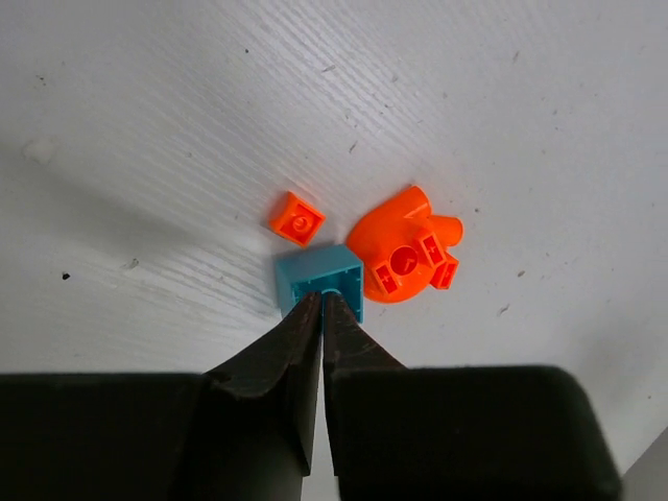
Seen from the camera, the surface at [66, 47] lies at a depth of 11.2 centimeters.
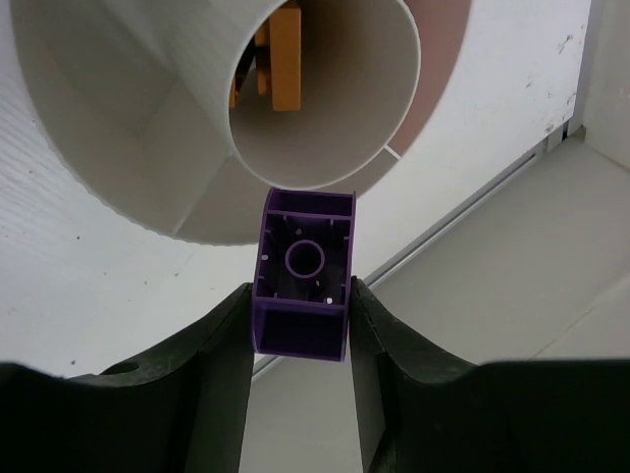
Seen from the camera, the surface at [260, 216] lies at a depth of 17.1 centimeters.
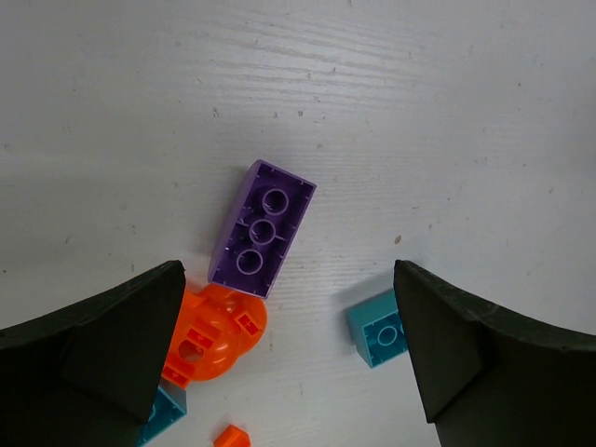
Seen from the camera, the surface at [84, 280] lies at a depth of 17.6 centimeters.
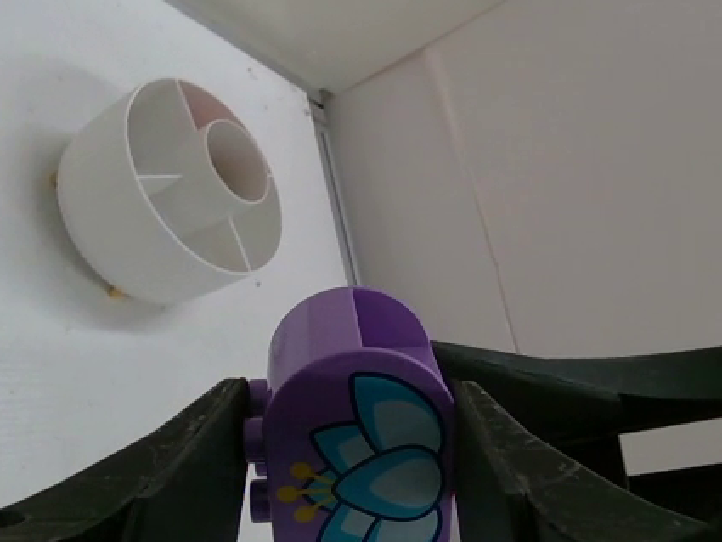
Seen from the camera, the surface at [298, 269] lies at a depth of 69.8 centimeters.
